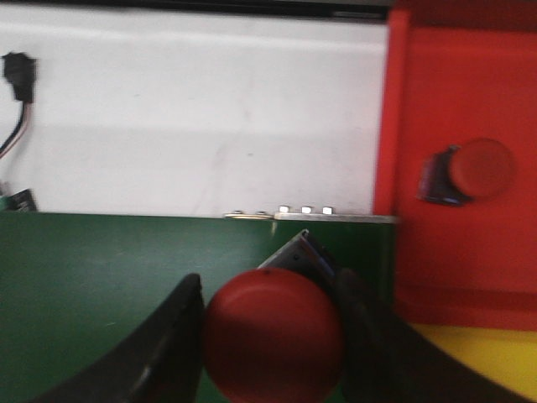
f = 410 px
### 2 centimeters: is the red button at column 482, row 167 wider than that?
Yes.

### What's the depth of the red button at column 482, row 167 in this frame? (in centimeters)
25.1 centimeters.

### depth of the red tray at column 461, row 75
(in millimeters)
335 millimeters.

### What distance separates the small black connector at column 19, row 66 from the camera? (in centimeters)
33.8 centimeters.

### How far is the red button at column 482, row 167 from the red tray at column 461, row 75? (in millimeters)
118 millimeters.

